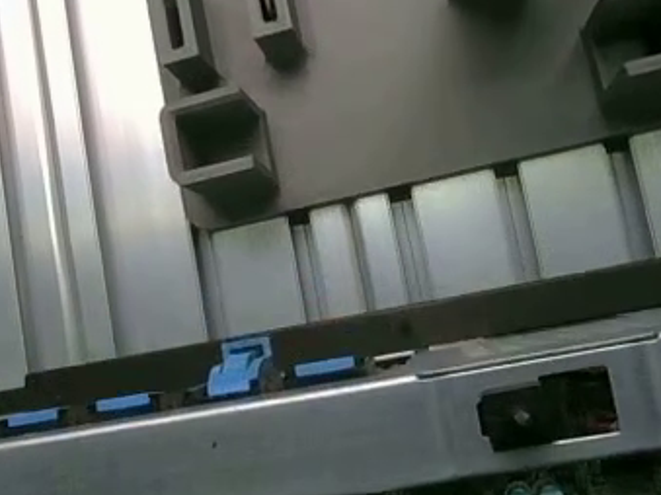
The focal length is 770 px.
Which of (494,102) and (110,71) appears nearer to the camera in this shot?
(494,102)

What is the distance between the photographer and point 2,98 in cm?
32.8

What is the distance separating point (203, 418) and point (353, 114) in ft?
0.640

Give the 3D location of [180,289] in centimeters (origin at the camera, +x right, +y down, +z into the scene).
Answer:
(-6.1, 1.7, 30.7)

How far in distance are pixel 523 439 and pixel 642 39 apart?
0.208m

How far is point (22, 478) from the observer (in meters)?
0.130

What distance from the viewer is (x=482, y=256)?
292 millimetres

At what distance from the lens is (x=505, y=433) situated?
120 mm

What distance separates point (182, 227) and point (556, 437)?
21.5cm

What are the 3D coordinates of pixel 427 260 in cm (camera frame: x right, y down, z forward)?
(3.6, 0.5, 29.5)

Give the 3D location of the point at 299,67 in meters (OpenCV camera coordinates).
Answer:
(-0.013, -0.072, 0.307)

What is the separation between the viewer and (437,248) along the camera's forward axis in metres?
0.295

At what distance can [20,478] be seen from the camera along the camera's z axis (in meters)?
0.130

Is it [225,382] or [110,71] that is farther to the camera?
[110,71]

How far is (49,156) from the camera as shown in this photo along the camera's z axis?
1.055 feet

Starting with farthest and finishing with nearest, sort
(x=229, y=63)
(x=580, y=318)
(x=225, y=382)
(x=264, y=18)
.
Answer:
(x=229, y=63) > (x=264, y=18) > (x=580, y=318) > (x=225, y=382)

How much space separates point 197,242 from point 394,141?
3.47 inches

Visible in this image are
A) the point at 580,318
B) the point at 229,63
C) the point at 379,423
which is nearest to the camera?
the point at 379,423

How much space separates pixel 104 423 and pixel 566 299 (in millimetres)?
181

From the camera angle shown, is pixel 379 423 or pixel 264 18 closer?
pixel 379 423

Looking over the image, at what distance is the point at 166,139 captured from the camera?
0.271m

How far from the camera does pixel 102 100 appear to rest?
0.321 m

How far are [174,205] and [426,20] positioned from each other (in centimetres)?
12.4
